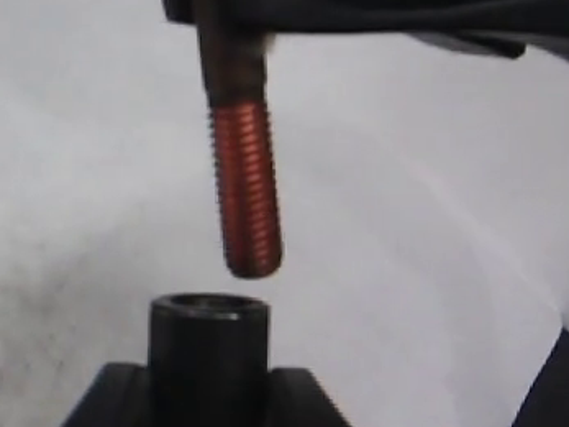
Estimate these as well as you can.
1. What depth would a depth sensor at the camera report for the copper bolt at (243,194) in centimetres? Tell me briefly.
Maybe 11.7 centimeters.
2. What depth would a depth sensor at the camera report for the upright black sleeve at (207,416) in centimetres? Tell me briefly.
Maybe 11.0 centimeters.
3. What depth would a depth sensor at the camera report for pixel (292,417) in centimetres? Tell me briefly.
Maybe 9.9 centimeters.
